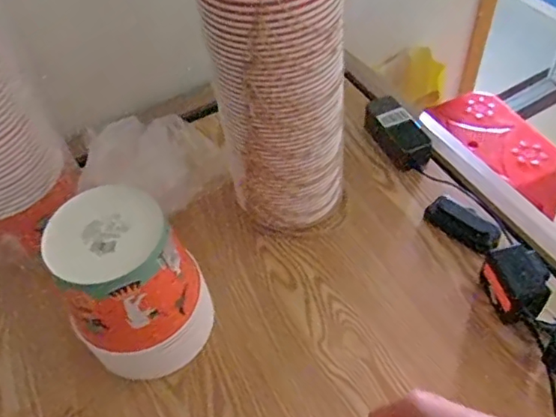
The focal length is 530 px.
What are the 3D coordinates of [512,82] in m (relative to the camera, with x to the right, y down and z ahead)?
(1.029, -0.552, 2.323)

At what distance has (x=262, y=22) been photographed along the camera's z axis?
523 mm

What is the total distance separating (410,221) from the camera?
0.798m

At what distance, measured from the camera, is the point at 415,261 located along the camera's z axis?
0.756 meters

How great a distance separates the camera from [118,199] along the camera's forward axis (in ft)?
1.921

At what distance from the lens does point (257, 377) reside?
26.16 inches

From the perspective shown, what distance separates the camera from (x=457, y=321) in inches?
27.47

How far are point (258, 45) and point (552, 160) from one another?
812 millimetres

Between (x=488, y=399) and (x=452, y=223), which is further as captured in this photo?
(x=452, y=223)

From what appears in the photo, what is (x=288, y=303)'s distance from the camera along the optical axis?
0.725 meters

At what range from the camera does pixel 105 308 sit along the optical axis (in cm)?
55.0

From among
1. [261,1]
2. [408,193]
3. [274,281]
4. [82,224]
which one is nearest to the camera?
[261,1]

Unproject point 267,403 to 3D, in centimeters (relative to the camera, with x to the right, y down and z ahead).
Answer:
(-1.3, 23.9, 64.7)

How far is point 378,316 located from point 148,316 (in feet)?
1.001

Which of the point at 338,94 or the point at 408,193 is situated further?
the point at 408,193

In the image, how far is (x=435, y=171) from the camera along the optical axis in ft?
2.763

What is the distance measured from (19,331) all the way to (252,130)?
16.55 inches

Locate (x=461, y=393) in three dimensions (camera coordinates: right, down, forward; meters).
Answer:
(0.224, 0.225, 0.643)

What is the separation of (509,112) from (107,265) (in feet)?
3.149

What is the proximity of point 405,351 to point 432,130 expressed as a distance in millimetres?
418

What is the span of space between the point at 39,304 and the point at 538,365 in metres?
0.660

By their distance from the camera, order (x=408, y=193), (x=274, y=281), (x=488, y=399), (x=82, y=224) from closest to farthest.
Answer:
(x=82, y=224)
(x=488, y=399)
(x=274, y=281)
(x=408, y=193)

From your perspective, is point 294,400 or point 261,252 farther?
point 261,252
